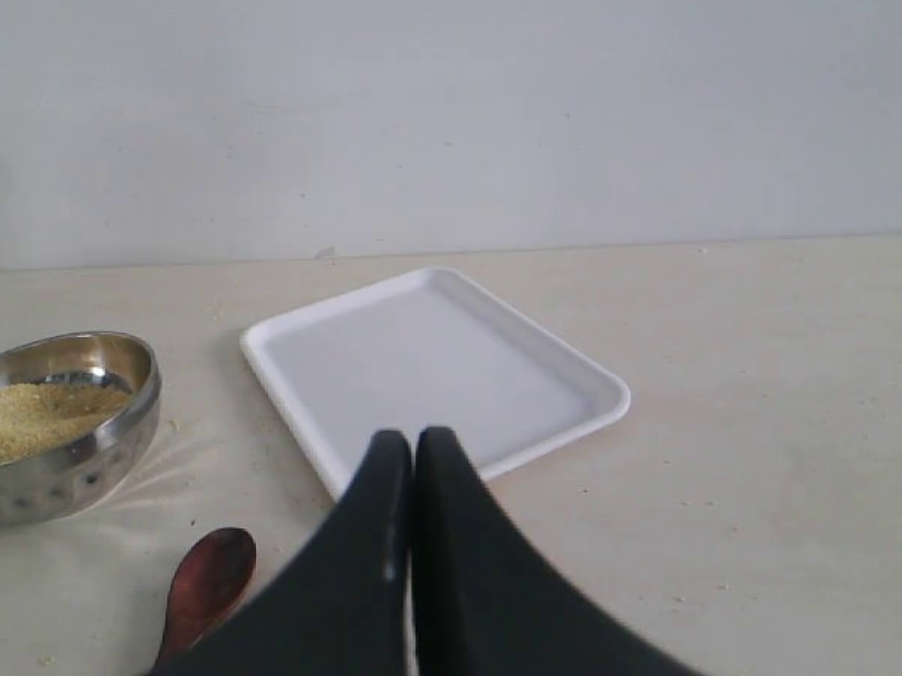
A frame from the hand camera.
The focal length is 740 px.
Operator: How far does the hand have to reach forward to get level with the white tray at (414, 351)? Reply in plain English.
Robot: Measured along the approach axis, the fingertips are short of the white tray at (414, 351) by 39.8 centimeters.
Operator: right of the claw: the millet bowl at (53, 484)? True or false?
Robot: false
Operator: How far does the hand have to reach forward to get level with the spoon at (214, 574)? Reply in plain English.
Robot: Along the tool axis, the spoon at (214, 574) sits beyond the tool tip by 20.1 centimeters.
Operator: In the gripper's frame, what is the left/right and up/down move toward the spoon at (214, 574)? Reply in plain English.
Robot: To line the gripper up with the spoon at (214, 574) in its own frame, it should move 9.9 centimeters to the left and 19.7 centimeters down.
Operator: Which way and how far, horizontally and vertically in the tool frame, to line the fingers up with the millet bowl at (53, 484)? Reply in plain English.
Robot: The sideways and vertical offset from the gripper's axis to the millet bowl at (53, 484) is 19.1 centimeters to the left and 16.8 centimeters down.
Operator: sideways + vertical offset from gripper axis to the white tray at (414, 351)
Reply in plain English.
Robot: The in-plane displacement from the gripper axis to the white tray at (414, 351) amounts to 0.4 centimeters to the right and 16.9 centimeters down.
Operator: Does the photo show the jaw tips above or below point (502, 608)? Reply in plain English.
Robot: In the photo, the jaw tips are above point (502, 608).
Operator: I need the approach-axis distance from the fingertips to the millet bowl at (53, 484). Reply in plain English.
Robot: Along the tool axis, the millet bowl at (53, 484) sits beyond the tool tip by 23.8 centimeters.
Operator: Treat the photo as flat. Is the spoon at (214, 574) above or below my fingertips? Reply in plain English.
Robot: The spoon at (214, 574) appears below the fingertips in the photo.
